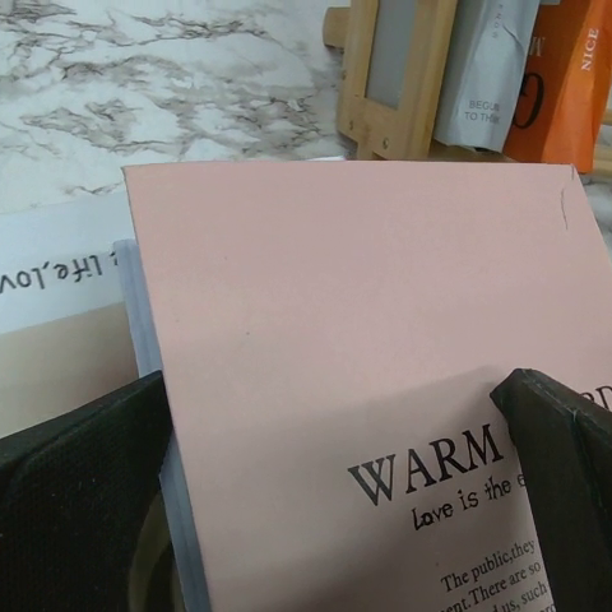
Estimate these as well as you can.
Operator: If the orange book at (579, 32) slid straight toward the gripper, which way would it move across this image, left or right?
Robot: left
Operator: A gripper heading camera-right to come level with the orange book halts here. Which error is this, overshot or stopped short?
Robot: stopped short
